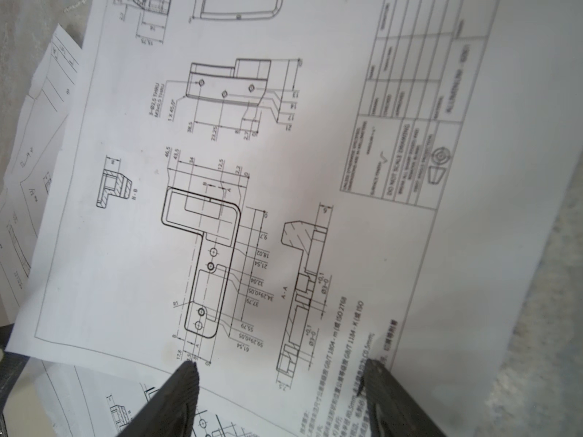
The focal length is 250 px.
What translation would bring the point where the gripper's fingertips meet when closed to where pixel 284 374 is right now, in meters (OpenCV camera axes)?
(0.001, 0.015, 0.020)

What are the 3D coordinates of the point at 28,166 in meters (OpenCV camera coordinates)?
(-0.216, -0.041, 0.194)

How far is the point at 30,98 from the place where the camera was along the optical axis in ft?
0.64

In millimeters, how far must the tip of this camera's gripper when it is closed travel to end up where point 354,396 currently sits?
35

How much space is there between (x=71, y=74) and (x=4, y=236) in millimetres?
165

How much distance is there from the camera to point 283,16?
0.350ft

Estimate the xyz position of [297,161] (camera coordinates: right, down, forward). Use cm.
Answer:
(0.2, -2.2, 10.6)

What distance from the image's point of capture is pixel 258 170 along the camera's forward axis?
11.2 cm

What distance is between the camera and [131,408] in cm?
14.7

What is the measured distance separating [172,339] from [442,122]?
158 mm

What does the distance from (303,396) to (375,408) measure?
41 mm

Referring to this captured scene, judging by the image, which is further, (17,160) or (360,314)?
(17,160)

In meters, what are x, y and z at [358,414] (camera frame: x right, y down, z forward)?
(0.028, 0.077, 0.100)

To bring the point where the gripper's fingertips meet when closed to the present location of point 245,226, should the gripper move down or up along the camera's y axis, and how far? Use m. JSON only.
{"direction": "up", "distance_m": 0.050}

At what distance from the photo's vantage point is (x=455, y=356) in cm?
8.8

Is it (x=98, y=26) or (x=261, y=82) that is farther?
(x=98, y=26)

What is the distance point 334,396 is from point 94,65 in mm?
215

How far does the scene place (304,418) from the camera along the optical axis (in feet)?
0.36

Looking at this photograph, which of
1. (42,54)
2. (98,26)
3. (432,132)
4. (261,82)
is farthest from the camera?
(42,54)

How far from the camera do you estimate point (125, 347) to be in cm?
14.2

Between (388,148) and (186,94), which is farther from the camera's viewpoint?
(186,94)

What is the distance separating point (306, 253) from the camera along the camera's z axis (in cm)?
10.6

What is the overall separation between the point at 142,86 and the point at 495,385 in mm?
199

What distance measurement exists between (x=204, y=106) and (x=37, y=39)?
18.8cm

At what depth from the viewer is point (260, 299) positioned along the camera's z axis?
0.12 metres

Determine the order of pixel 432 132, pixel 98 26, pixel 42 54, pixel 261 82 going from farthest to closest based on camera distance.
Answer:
pixel 42 54 > pixel 98 26 > pixel 261 82 > pixel 432 132

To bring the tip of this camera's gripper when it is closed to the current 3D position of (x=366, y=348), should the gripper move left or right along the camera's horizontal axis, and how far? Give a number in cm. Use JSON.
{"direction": "right", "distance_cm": 3.5}
